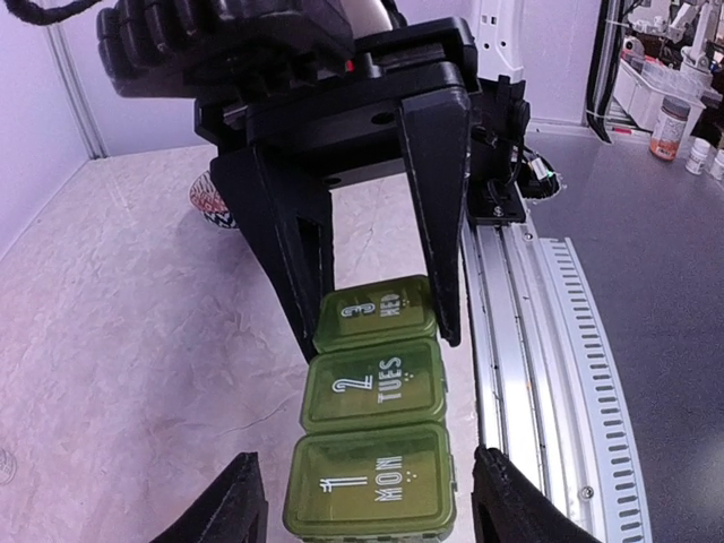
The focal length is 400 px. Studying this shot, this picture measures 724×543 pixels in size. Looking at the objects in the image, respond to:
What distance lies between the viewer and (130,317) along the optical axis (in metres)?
0.375

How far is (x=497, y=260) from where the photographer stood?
0.397 m

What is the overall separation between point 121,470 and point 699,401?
1.656 ft

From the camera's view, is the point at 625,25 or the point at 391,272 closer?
the point at 391,272

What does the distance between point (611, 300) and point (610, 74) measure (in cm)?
45.2

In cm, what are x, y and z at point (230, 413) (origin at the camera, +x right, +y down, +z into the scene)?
(-10.8, 11.4, 29.8)

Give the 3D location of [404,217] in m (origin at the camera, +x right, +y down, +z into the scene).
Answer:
(0.048, -0.063, 0.460)

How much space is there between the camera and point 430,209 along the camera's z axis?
0.367 ft

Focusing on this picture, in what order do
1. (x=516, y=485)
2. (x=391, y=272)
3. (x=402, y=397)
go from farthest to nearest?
(x=391, y=272) > (x=402, y=397) > (x=516, y=485)

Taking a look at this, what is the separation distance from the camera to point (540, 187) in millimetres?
485

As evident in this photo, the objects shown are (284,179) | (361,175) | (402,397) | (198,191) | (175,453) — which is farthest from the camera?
(198,191)

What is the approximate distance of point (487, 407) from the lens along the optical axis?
11.37 inches

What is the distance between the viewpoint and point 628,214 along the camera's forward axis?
17.42 inches

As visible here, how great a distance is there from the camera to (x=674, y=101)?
0.480 metres

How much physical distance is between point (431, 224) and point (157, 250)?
0.433m

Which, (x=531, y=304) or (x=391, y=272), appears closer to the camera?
(x=531, y=304)

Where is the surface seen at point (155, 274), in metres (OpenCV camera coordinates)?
(-0.239, 0.003, 0.419)

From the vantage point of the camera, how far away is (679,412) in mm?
256

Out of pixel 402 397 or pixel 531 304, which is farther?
pixel 531 304

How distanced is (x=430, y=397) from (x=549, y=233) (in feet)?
1.273

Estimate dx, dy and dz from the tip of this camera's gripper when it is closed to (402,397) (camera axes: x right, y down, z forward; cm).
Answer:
(0.9, -1.9, 0.4)

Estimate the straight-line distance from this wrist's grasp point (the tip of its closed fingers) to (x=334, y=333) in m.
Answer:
0.044

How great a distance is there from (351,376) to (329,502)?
0.037 m

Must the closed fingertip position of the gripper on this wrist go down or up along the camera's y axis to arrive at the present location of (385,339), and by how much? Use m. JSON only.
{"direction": "up", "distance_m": 0.031}

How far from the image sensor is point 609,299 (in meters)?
0.350

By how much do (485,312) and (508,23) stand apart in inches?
11.39

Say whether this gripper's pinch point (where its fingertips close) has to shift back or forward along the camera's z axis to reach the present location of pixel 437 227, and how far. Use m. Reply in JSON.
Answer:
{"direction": "forward", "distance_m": 0.019}
